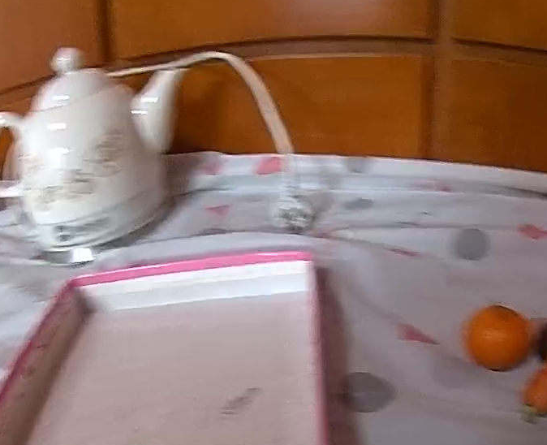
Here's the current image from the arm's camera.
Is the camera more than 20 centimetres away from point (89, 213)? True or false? true
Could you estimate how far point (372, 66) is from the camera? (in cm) 50.2 centimetres
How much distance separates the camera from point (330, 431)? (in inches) 9.0 inches
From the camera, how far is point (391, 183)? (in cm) 50.3 centimetres
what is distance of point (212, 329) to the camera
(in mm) 316 millimetres
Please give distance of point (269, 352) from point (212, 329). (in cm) 4.8 centimetres
